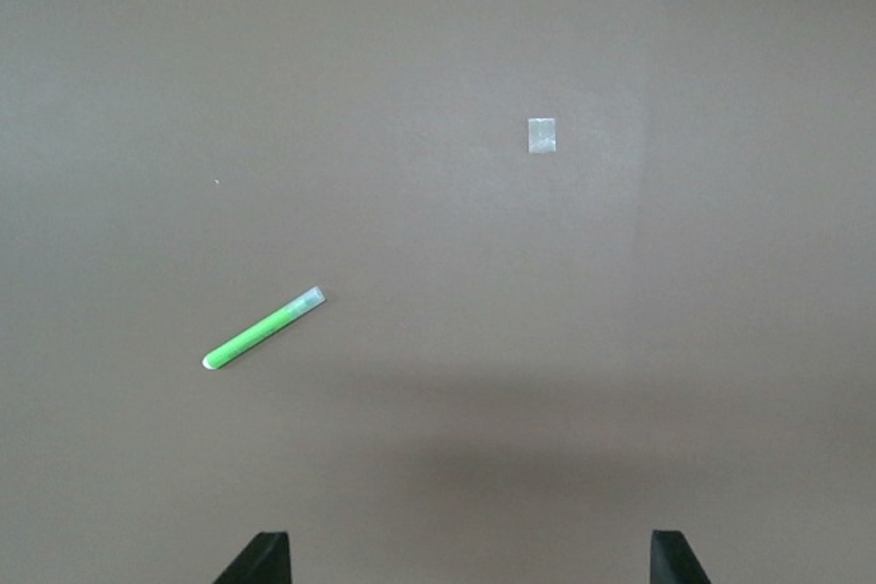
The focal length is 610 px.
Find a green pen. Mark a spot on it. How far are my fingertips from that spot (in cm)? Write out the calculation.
Where the fingertips would meet: pixel (471, 544), depth ≈ 16.4 cm
Green pen: pixel (310, 299), depth ≈ 57.2 cm
Forward = object depth − fingertip depth = 57.2 − 16.4 = 40.8 cm
Right of the fingertips ≈ -17.7 cm
Down from the fingertips ≈ -7.5 cm
Total distance = √(forward² + right² + down²) = √(40.8² + (-17.7)² + (-7.5)²) = 45.1 cm
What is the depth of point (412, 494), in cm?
59.1
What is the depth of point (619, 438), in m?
0.575
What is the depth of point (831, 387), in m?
0.560
